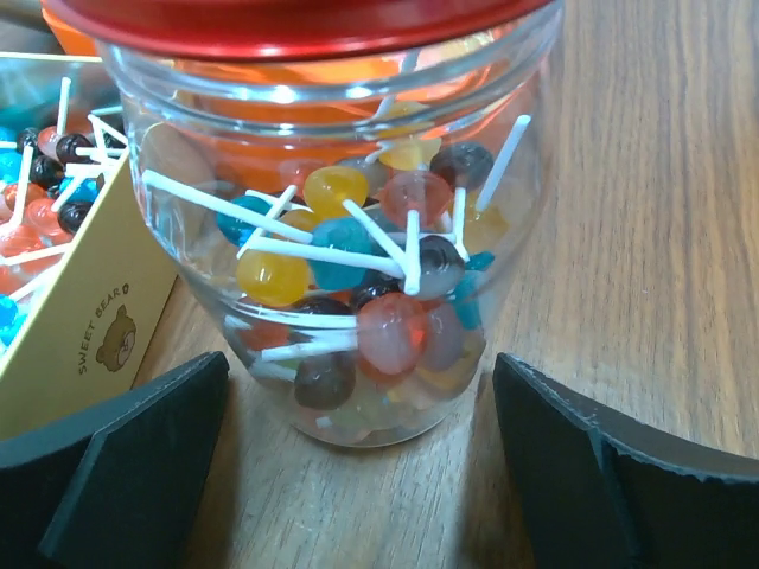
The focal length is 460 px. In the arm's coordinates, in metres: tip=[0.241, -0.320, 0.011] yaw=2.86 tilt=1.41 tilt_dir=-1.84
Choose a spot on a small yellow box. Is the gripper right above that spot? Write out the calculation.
Small yellow box: at (77, 350)
Spot straight below the gripper: (361, 364)
Gap right in the image ≈ -0.075 m
Gap up in the image ≈ -0.006 m (as if seen from straight overhead; perspective puts the point's pixel above the landing spot)
Image right, in the arm's axes = (cos(yaw), sin(yaw)) = (cos(2.86), sin(2.86)) = (-0.961, 0.278)
Image up, in the arm's axes = (-sin(yaw), cos(yaw)) = (-0.278, -0.961)
Move = gap right · image right + gap up · image up = -0.075 · (-0.961, 0.278) + (-0.006) · (-0.278, -0.961) = (0.074, -0.015) m
New position = tip + move = (0.241, -0.320) + (0.074, -0.015) = (0.315, -0.335) m
Distance to move = √(0.074² + (-0.015)²) = 0.076 m
Lined up (within 0.02 m)? 0.076 ≥ 0.02, so no
